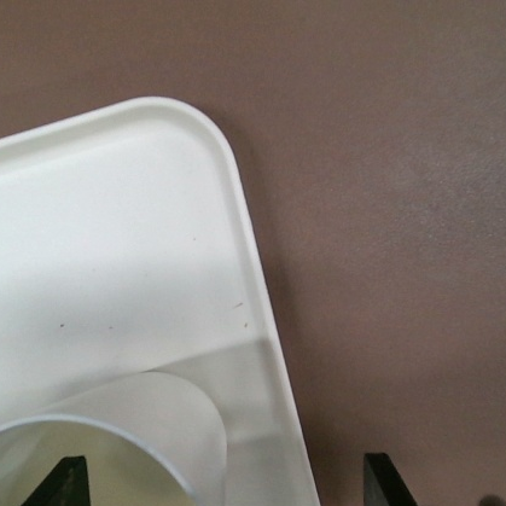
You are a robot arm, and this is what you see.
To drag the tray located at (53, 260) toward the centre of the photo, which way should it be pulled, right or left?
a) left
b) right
b)

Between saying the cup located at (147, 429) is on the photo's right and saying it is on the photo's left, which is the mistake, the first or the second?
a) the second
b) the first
b)

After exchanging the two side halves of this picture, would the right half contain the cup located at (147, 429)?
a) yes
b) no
a)

